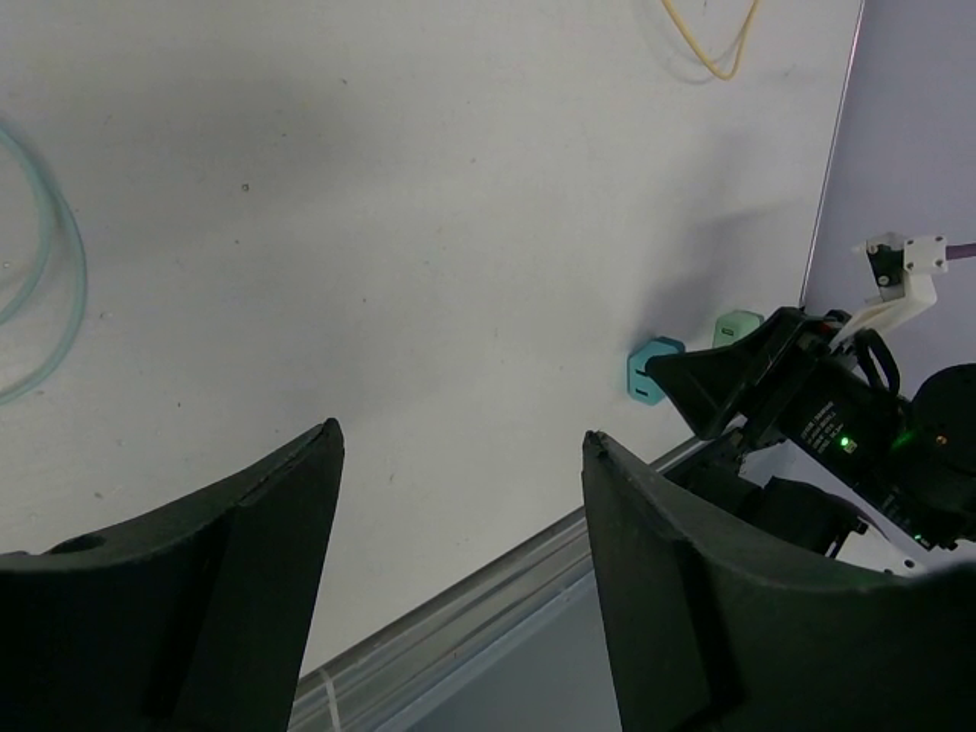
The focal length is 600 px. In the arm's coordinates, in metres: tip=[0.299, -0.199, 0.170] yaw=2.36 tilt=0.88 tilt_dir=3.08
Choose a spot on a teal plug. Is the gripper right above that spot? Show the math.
Teal plug: at (642, 388)
Where the gripper would land: (230, 316)
Offset right in the image ≈ 0.308 m
Offset up in the image ≈ -0.107 m
Image right, in the arm's axes = (cos(yaw), sin(yaw)) = (cos(2.36), sin(2.36)) = (-0.710, 0.704)
Image up, in the arm's axes = (-sin(yaw), cos(yaw)) = (-0.704, -0.710)
Move = offset right · image right + offset up · image up = 0.308 · (-0.710, 0.704) + (-0.107) · (-0.704, -0.710) = (-0.143, 0.293) m
Target = tip + move = (0.299, -0.199) + (-0.143, 0.293) = (0.156, 0.094) m
Length of the move = √((-0.143)² + 0.293²) = 0.326 m
Lined up (within 0.02 m)? 0.326 ≥ 0.02, so no
